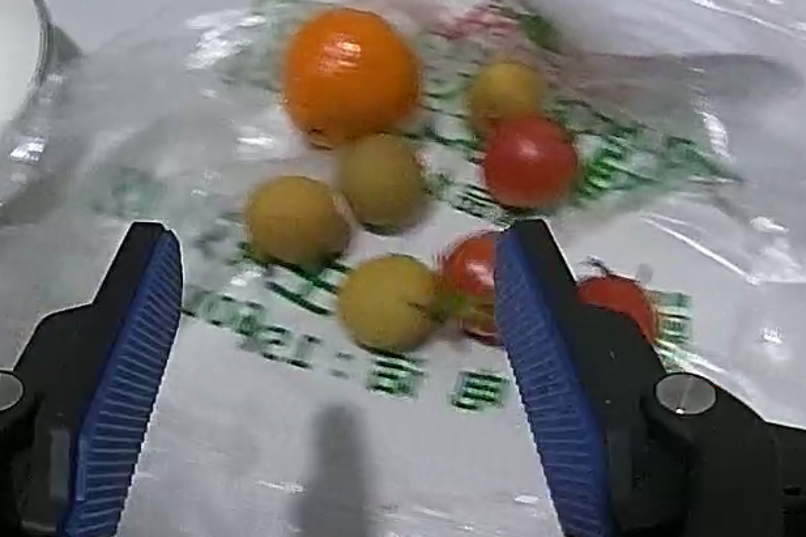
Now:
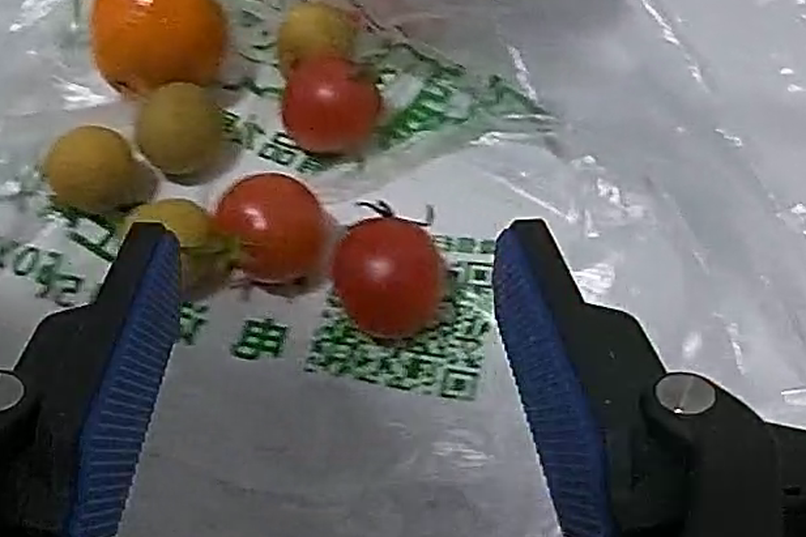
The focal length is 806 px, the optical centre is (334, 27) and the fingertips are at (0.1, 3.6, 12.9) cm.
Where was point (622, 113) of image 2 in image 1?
[795, 179]
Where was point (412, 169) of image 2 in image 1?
[601, 224]
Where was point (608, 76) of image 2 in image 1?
[782, 145]
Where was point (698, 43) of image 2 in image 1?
out of view
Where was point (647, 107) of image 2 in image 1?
out of view
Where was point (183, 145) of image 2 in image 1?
[397, 199]
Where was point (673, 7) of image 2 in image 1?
out of view
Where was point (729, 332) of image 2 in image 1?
out of view
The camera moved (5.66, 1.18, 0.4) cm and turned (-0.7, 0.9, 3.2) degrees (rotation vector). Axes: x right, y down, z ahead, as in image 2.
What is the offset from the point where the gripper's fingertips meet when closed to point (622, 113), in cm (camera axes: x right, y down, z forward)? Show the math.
Match in image 1: (795, 179)
Lens distortion: too large to triangulate
Depth by eye ≈ 19.5 cm
Right of the camera ≈ 7.3 cm
Down from the camera ≈ 2.2 cm
From the fingertips = (right, down, depth) − fingertips = (7.3, 2.2, 19.5) − (0.1, 3.6, 12.9) = (7.2, -1.4, 6.6) cm
Between the fingers? no
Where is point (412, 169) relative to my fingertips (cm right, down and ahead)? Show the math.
Match in image 1: (601, 224)
Lens distortion: too large to triangulate
Depth by eye ≈ 22.4 cm
Right of the camera = (x − centre x) × depth / focal length = (412 − 334) × 22.4 / 806 = 2.2 cm
Down from the camera = (y − centre y) × depth / focal length = (169 − 27) × 22.4 / 806 = 3.9 cm
From the fingertips = (right, down, depth) − fingertips = (2.2, 3.9, 22.4) − (0.1, 3.6, 12.9) = (2.1, 0.3, 9.5) cm
Between the fingers? no
